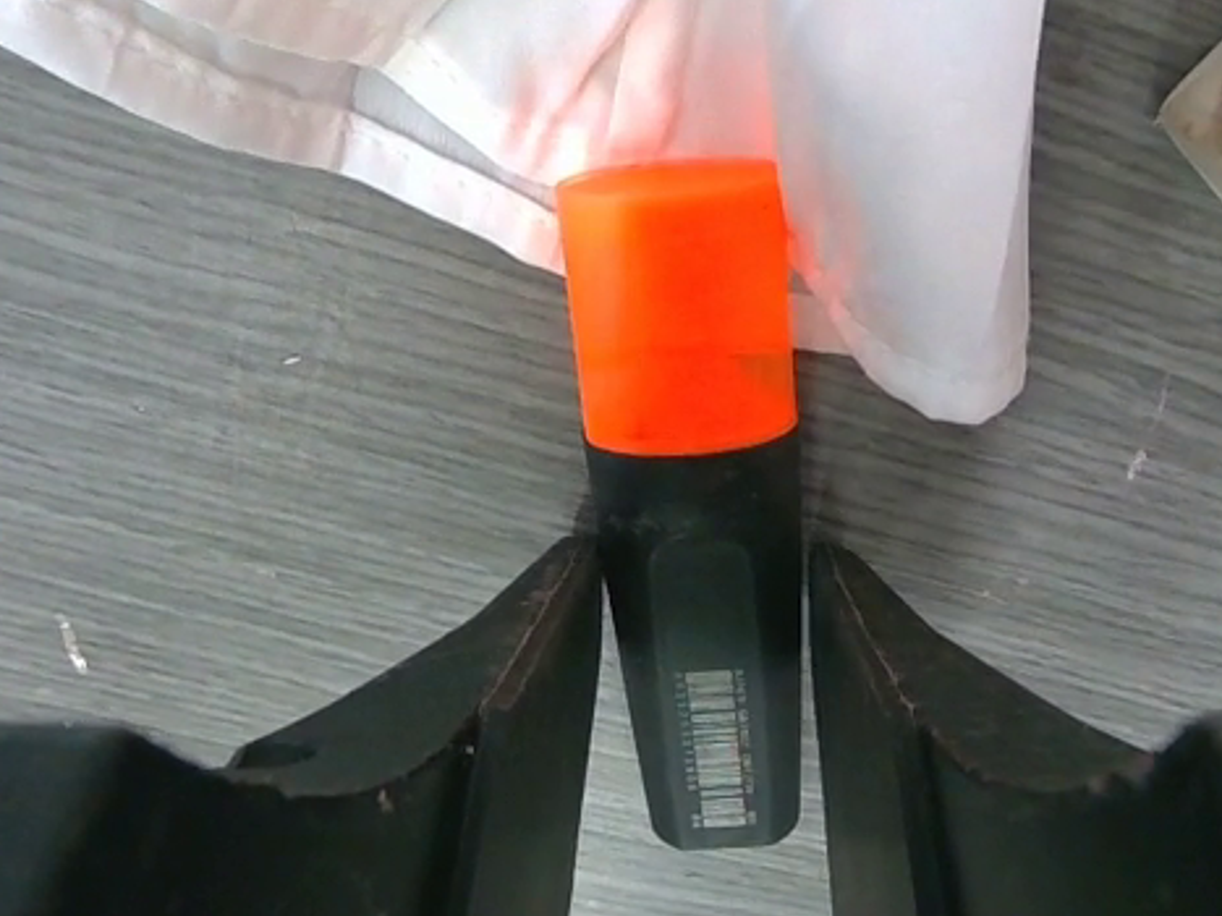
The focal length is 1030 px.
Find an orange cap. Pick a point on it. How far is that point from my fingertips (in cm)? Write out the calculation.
Where the fingertips would meet: at (700, 558), depth ≈ 14.9 cm
Orange cap: at (676, 247), depth ≈ 11.2 cm
Ahead = object depth − fingertip depth = 11.2 − 14.9 = -3.7 cm
Right of the fingertips ≈ -0.2 cm
Down from the fingertips ≈ -3.8 cm
Straight-line distance = √(ahead² + right² + down²) = √((-3.7)² + (-0.2)² + (-3.8)²) = 5.3 cm
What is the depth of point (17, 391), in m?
0.139
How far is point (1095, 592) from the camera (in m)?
0.153
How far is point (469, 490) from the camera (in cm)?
14.5
